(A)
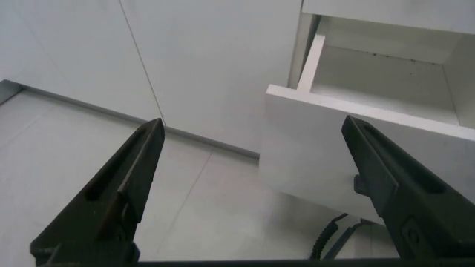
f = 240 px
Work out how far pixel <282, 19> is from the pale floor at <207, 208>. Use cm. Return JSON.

{"result_cm": 53}

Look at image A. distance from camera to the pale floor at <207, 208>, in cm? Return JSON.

{"result_cm": 72}

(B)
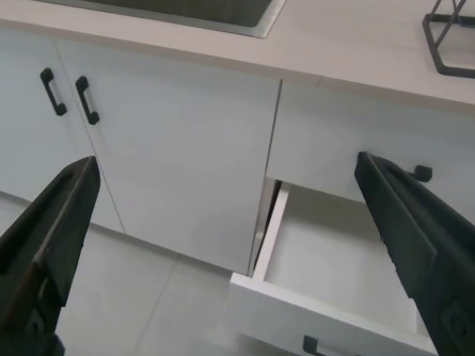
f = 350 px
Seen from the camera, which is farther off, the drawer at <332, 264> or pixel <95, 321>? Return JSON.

{"result": "pixel <95, 321>"}

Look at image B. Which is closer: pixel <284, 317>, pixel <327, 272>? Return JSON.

{"result": "pixel <284, 317>"}

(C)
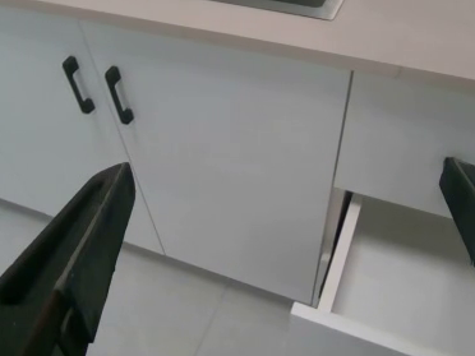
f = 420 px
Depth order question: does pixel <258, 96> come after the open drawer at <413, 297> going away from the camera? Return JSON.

{"result": false}

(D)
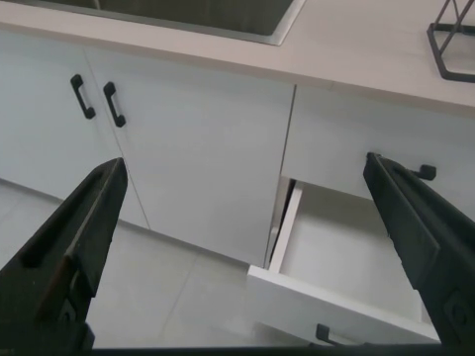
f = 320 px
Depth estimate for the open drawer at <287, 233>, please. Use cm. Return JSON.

{"result_cm": 60}

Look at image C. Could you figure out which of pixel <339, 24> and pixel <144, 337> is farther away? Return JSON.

{"result": "pixel <144, 337>"}

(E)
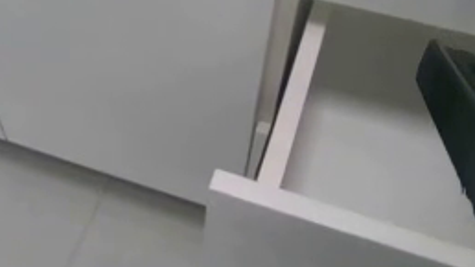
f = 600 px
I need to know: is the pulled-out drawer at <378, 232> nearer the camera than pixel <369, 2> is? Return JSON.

{"result": true}

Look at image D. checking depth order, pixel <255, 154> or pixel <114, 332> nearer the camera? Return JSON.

{"result": "pixel <255, 154>"}

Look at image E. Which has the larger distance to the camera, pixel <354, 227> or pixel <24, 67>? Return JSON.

{"result": "pixel <24, 67>"}

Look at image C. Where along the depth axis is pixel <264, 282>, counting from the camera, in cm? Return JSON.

{"result_cm": 91}

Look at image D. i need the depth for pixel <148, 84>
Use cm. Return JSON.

{"result_cm": 56}

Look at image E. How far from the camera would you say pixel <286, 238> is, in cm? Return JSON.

{"result_cm": 45}

